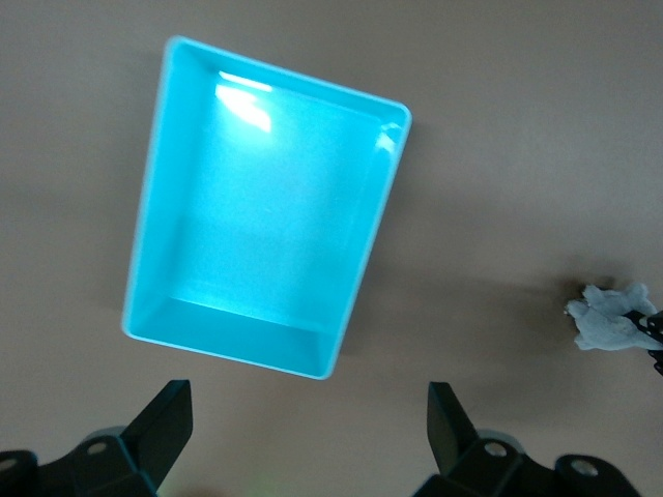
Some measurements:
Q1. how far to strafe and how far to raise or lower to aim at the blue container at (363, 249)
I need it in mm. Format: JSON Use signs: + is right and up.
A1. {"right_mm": 41, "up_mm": 42}

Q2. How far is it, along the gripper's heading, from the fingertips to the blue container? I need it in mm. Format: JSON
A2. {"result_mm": 288}

